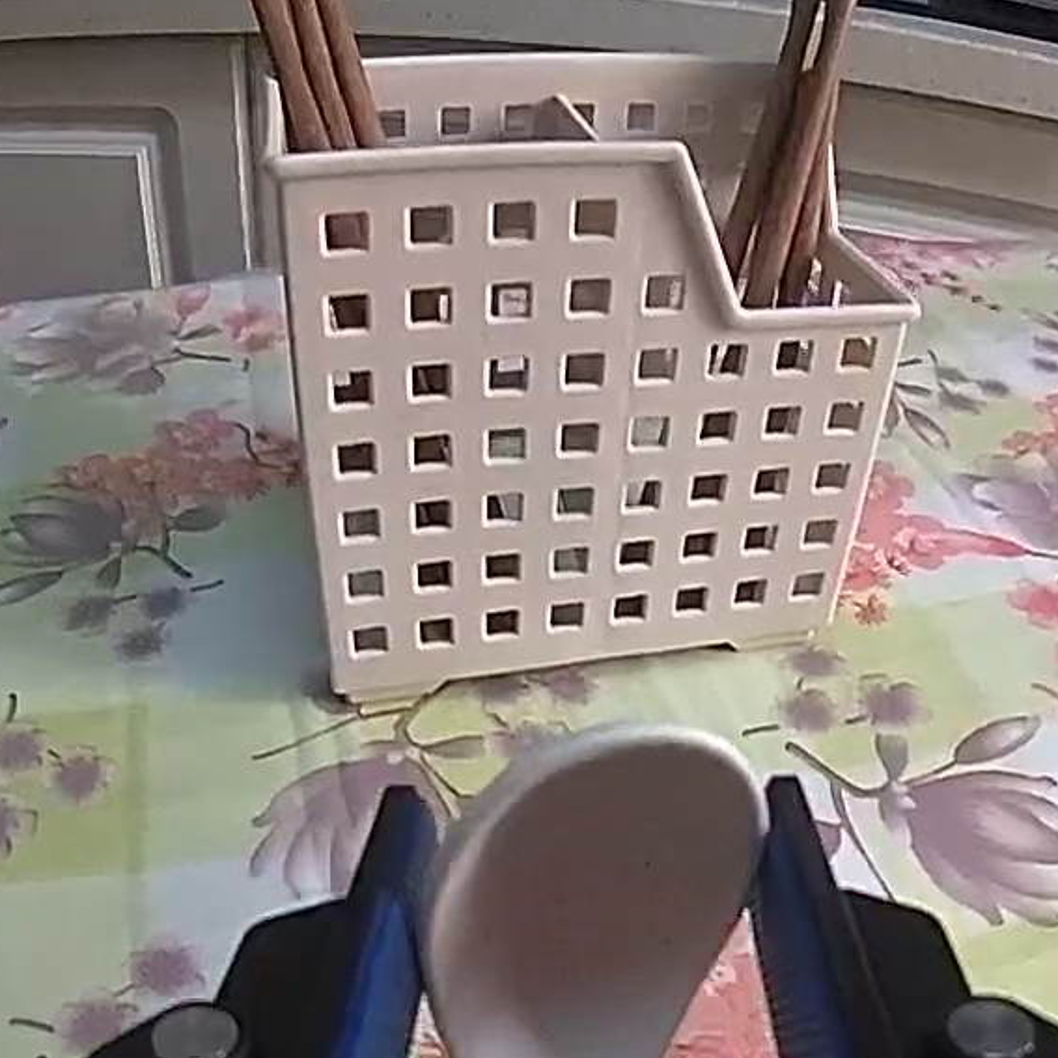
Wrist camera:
Query: Tell me if the white perforated plastic utensil caddy would slide into a 0.09 m opening without touching the sides.
Result: no
Query: For this image, determine the depth of the white ceramic spoon at (594, 879). (in metres)
Result: 0.119
Query: I'd like to know the distance between the white perforated plastic utensil caddy at (562, 450) and the white ceramic spoon at (594, 879). (in metres)
Result: 0.155
